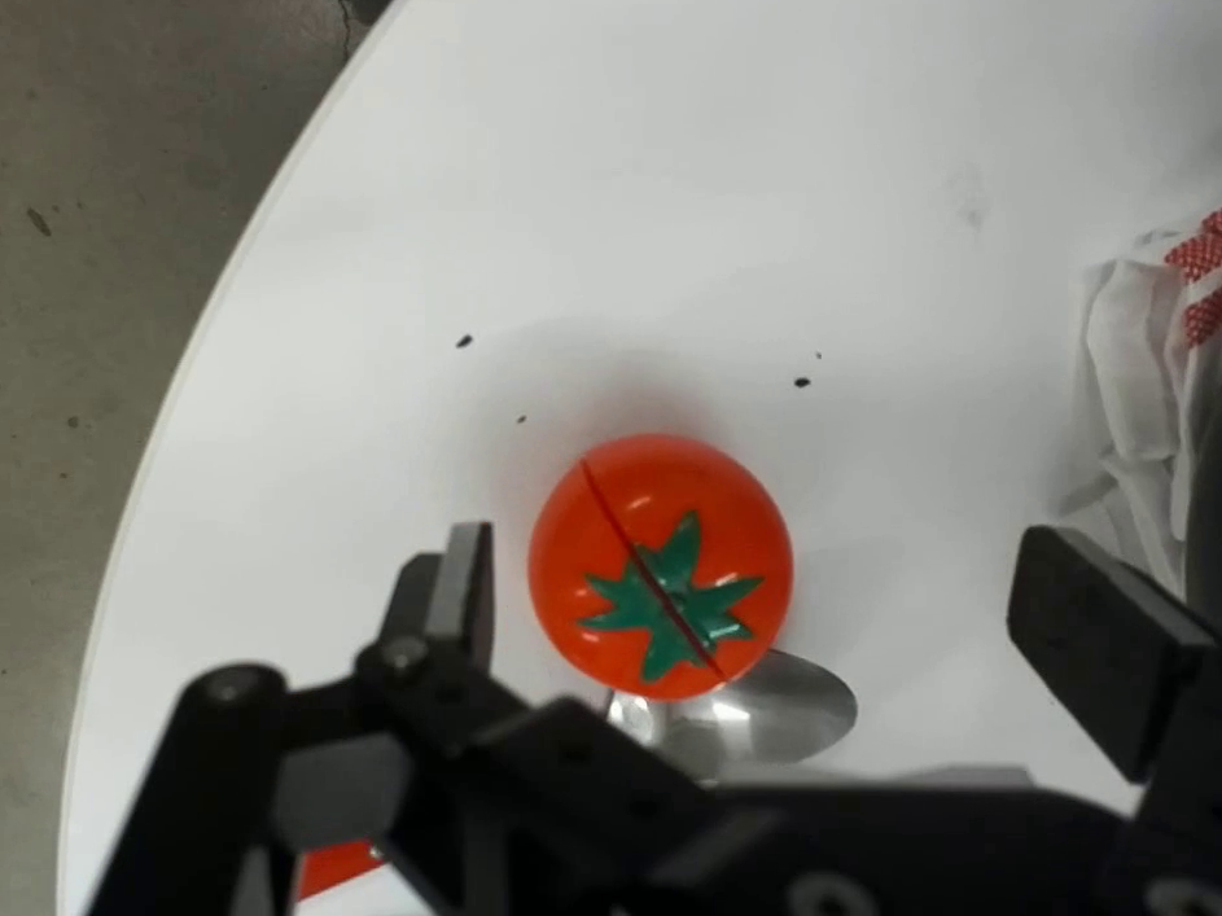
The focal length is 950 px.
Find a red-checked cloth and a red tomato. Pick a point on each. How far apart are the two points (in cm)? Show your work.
Red-checked cloth: pixel (1141, 346), depth ≈ 22.0 cm
Red tomato: pixel (655, 521), depth ≈ 18.8 cm
Offset in the image plane ≈ 12.1 cm
Depth offset = 22.0 − 18.8 = 3.2 cm
Distance = √(offset in the image plane² + depth offset²) = √(12.1² + 3.2²) = 12.5 cm
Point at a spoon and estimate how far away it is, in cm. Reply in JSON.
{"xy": [778, 714], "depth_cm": 22.7}
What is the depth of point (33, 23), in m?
0.915
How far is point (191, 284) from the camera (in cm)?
98.8
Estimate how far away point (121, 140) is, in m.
0.948
